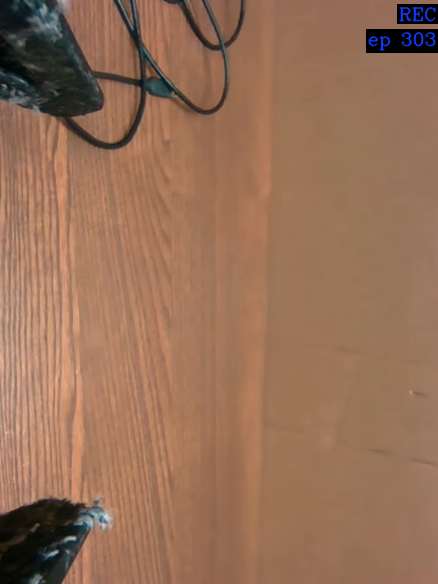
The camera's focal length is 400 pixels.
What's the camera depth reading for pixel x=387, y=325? About 0.545 metres from the camera.
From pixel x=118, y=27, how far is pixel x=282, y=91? The distance is about 0.323 metres.
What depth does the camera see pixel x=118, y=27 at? Approximately 0.327 metres.
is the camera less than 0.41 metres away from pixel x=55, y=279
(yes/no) Yes
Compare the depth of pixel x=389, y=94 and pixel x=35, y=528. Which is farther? Pixel x=389, y=94 sits farther back.
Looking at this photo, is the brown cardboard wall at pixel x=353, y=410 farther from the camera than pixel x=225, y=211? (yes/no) Yes
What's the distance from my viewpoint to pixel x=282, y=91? Pixel x=282, y=91 sits about 0.588 metres away.
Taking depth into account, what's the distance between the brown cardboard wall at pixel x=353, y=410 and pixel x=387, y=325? It comes to 0.139 metres.
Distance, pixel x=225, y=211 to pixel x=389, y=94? That's roughly 0.262 metres.
